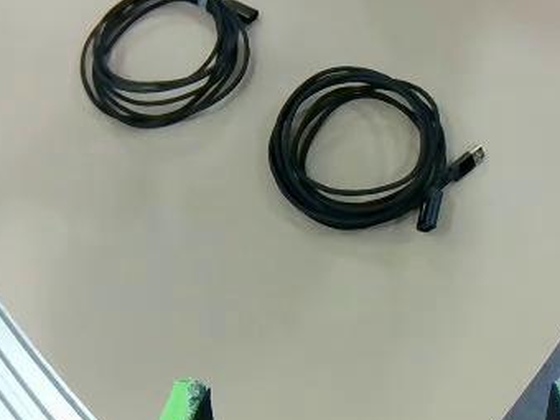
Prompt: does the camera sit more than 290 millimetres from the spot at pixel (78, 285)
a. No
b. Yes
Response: b. Yes

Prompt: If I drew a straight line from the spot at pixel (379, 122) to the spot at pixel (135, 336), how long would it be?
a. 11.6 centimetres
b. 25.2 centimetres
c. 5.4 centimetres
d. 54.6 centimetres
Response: b. 25.2 centimetres

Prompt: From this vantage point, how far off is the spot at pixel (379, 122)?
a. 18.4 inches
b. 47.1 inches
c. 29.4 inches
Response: a. 18.4 inches

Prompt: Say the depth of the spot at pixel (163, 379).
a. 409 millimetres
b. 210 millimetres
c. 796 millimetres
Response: a. 409 millimetres

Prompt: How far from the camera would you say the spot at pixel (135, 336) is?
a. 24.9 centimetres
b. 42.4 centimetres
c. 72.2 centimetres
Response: b. 42.4 centimetres

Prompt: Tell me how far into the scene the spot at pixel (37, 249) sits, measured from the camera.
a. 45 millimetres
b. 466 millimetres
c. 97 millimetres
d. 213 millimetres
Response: b. 466 millimetres

